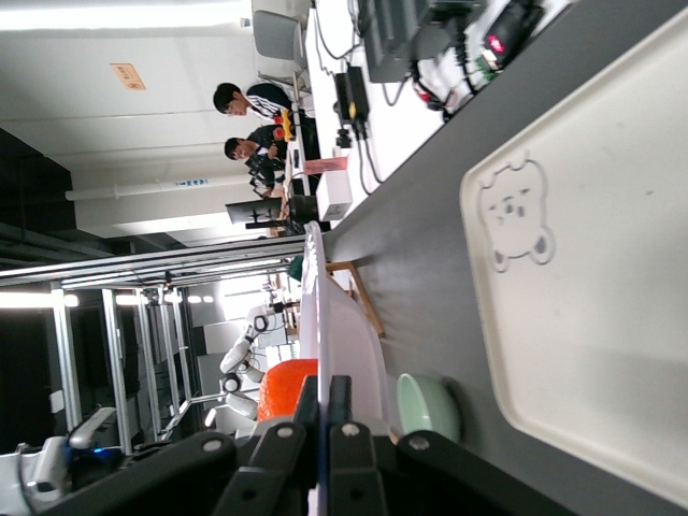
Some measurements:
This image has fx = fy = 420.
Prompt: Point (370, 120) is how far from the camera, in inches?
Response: around 33.4 in

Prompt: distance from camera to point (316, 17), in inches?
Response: around 49.6 in

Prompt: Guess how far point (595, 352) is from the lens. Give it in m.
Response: around 0.311 m

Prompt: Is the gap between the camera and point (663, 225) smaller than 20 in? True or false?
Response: true

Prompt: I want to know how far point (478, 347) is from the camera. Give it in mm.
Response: around 496 mm

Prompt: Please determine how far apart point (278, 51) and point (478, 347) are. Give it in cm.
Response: around 291.0 cm

